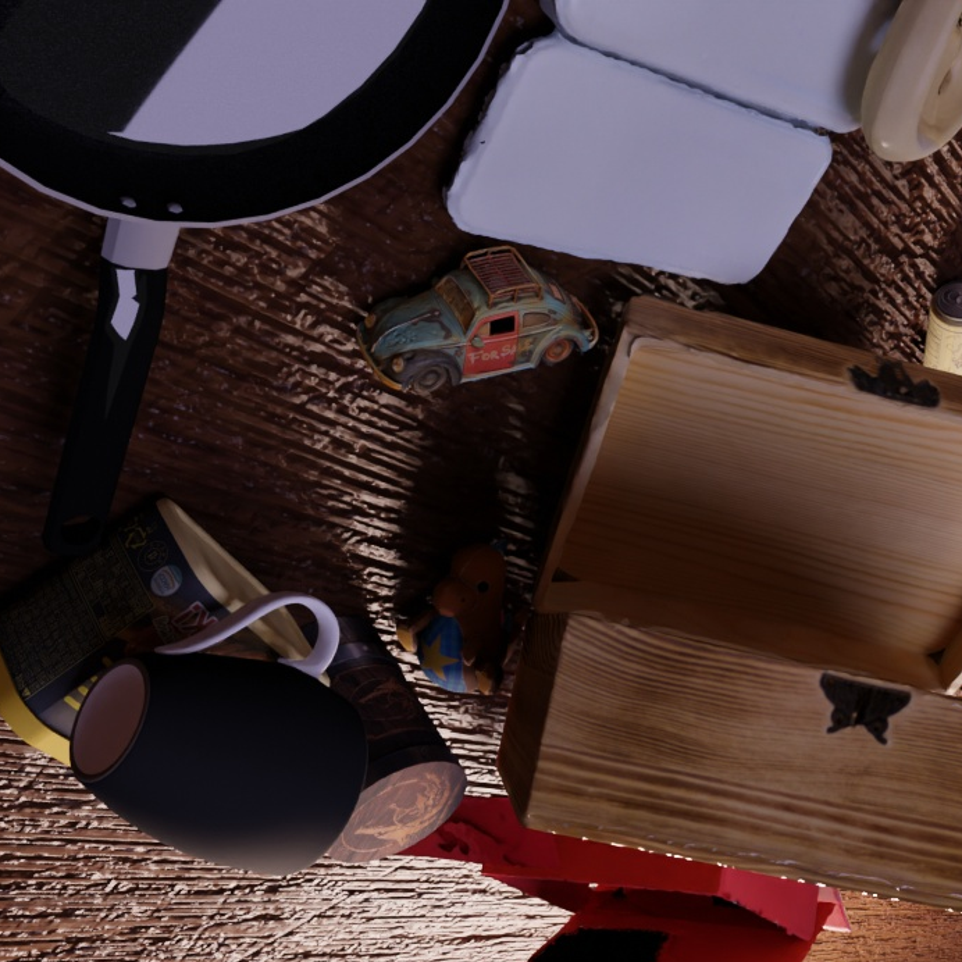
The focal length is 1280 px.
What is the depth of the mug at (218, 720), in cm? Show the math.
Endpoints: (69, 737), (366, 737)
Actual size ≈ 12.5 cm
Size in pixels = 366 - 69 = 297 px
Depth = focal length · actual size / size in pixels = 1280 · 12.5 / 297 = 53.9 cm
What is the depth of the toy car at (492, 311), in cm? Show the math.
Endpoints: (364, 358), (585, 306)
Actual size ≈ 10.1 cm
Size in pixels = √((585 - 364)² + (358 - 306)²) = 227 px
Depth = focal length · actual size / size in pixels = 1280 · 10.1 / 227 = 57.0 cm
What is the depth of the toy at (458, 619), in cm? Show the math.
Endpoints: (470, 545), (469, 694)
Actual size ≈ 8.6 cm
Size in pixels = √((470 - 469)² + (694 - 545)²) = 149 px
Depth = focal length · actual size / size in pixels = 1280 · 8.6 / 149 = 73.9 cm
